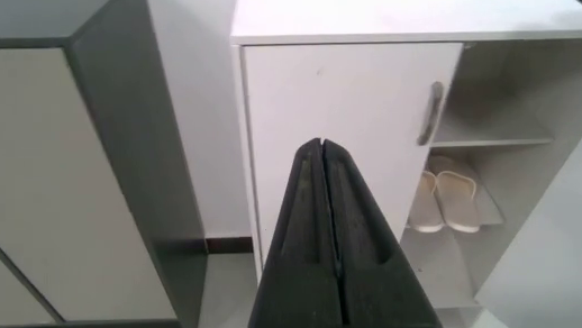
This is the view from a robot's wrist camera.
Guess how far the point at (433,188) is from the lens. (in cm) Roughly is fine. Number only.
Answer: 77
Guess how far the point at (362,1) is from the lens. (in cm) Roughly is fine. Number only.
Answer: 47
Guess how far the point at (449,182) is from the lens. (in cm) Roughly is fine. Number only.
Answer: 78
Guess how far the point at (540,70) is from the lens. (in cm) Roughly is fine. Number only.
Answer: 62
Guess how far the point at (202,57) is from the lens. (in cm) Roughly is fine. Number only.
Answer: 70
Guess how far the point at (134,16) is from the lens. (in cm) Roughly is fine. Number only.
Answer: 57
